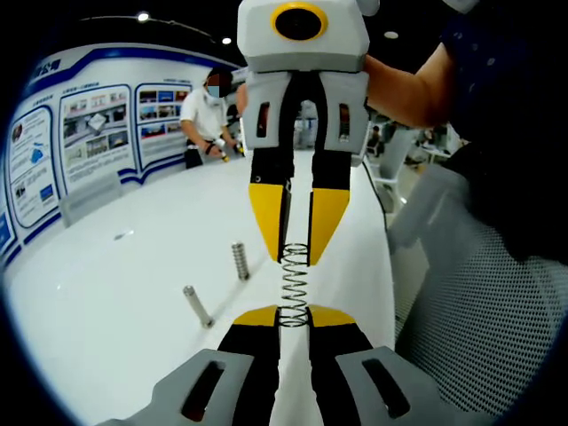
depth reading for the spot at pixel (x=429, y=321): 14.5 centimetres
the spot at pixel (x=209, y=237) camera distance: 34.4 centimetres
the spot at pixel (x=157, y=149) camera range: 178.4 centimetres
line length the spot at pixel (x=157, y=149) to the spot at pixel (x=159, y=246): 218.6 centimetres
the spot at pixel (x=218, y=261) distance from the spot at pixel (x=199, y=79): 300.8 centimetres
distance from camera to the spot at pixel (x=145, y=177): 172.1 centimetres
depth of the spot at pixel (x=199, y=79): 200.7 centimetres
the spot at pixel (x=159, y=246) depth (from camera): 31.3 centimetres
